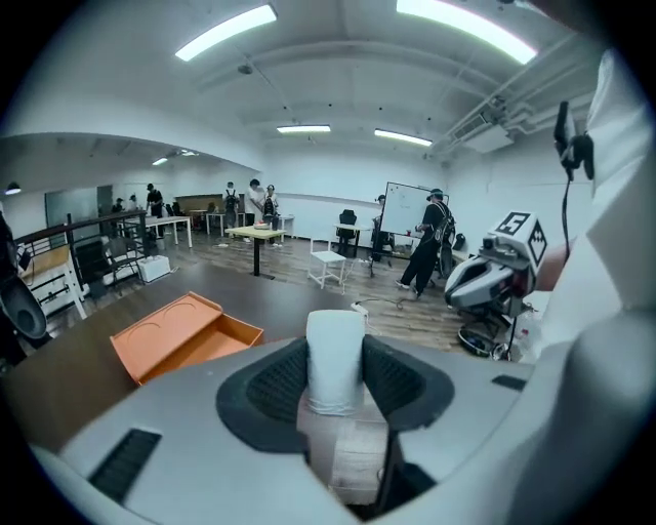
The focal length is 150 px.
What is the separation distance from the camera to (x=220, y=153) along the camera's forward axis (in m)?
2.903

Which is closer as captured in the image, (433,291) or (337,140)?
(433,291)

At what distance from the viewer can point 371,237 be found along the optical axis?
454.3cm

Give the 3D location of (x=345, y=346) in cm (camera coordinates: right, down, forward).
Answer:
(1.1, 6.1, 10.4)

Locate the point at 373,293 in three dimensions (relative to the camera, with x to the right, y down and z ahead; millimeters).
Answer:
(653, 482, 2273)

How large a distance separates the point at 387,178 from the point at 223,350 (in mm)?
4976

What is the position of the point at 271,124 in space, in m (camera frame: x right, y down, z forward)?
(-1.637, -3.798, 3.269)

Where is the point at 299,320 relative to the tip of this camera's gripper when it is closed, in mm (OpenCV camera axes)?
(-102, 126, 344)

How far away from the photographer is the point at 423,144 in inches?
100.22

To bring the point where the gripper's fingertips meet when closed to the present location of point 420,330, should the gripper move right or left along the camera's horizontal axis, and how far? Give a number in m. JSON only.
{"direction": "right", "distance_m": 1.014}

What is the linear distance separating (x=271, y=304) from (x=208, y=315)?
0.219m

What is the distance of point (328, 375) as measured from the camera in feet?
0.326

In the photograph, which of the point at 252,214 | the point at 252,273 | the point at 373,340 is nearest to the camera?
the point at 373,340

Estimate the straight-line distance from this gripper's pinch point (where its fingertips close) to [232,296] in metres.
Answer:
0.534

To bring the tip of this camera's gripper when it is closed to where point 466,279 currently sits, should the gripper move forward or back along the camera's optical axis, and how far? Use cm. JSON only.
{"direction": "forward", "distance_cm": 8.8}

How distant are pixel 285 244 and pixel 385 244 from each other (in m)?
2.764

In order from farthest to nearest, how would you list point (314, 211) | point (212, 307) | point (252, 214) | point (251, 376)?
point (314, 211) → point (252, 214) → point (212, 307) → point (251, 376)

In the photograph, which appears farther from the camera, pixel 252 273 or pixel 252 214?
pixel 252 214

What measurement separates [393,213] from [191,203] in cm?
641.8

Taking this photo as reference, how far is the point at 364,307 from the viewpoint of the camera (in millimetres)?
1922

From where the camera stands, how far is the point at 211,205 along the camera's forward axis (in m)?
4.371

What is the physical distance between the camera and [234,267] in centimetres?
253.9

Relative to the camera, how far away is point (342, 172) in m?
4.222

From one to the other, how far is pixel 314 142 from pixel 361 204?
2430 millimetres

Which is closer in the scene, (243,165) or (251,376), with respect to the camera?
(251,376)

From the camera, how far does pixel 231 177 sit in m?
4.233

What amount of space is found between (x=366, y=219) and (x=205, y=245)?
462.6cm
